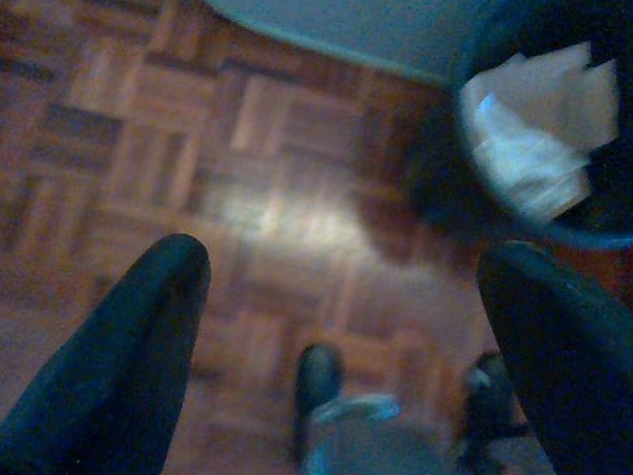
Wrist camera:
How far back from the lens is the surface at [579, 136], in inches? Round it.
~20 in
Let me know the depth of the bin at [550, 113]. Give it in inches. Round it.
~21 in
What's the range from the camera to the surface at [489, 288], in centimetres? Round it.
~10 cm
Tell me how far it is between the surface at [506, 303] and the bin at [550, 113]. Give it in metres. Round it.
~0.53 m
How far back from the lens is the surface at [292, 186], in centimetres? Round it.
~66 cm
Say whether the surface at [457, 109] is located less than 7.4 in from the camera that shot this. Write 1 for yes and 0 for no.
0
